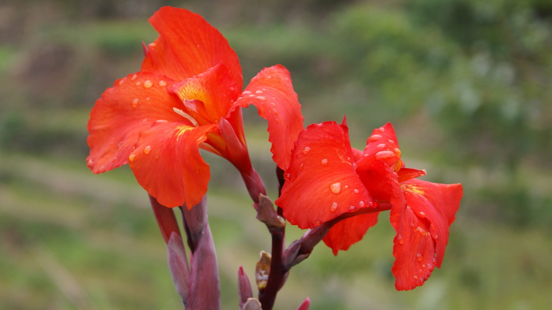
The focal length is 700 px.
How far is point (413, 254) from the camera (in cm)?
29.6
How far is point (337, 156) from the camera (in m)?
0.301
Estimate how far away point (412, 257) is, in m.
0.295
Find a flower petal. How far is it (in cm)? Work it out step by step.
Pixel: (321, 178)
Opposite edges: (311, 228), (331, 122)
Size in pixels = sqrt((331 - 311)^2 + (228 - 122)^2) = 108 px
Real size: about 4.5 cm
Depth = focal length * real size / size in pixels = 700 * 4.5 / 108 = 29.2 cm
